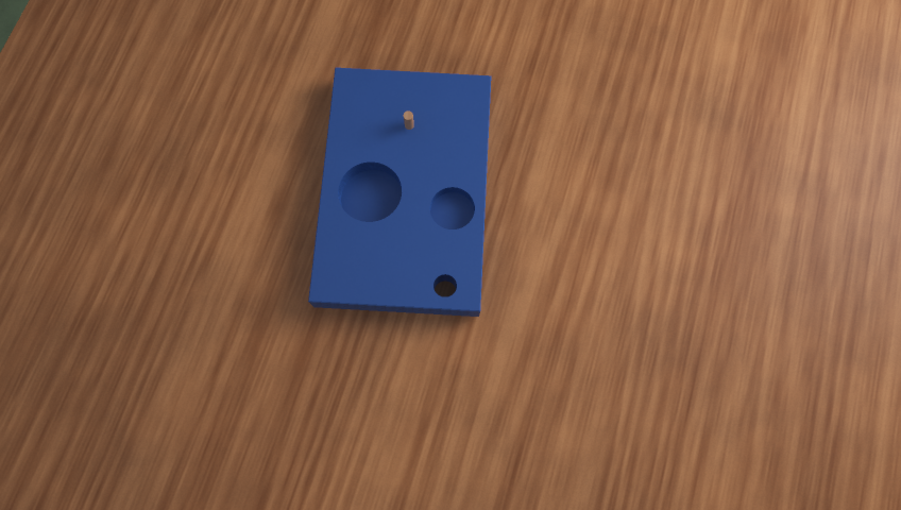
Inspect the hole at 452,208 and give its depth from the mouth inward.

0.3 in

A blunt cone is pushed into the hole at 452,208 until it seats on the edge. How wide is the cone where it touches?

1.0 in

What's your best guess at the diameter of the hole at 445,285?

0.5 in

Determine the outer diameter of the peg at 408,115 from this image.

0.2 in

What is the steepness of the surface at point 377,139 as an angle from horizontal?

0°

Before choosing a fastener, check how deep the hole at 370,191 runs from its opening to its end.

0.5 in

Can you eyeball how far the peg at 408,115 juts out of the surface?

0.5 in

